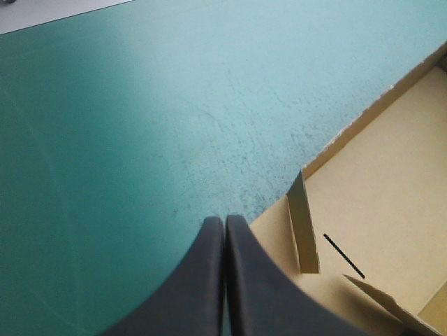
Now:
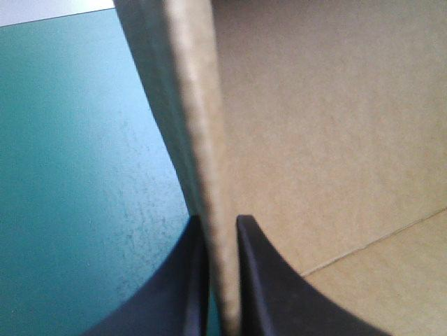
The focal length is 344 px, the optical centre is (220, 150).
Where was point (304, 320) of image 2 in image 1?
on the gripper
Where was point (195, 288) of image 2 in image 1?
on the gripper
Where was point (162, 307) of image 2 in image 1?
on the gripper
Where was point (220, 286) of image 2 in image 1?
moved
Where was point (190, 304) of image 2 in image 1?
on the gripper
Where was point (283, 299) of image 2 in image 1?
on the gripper
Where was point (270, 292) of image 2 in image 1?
on the gripper
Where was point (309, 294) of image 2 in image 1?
on the gripper
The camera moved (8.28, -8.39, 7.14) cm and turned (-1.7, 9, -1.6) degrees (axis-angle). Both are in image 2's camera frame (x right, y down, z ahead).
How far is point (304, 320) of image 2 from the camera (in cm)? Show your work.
In image 1: it moves with the camera, so can't triangulate
Estimated depth ≈ 6.1 cm
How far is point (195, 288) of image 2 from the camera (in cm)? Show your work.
In image 1: it moves with the camera, so can't triangulate
Estimated depth ≈ 7.5 cm
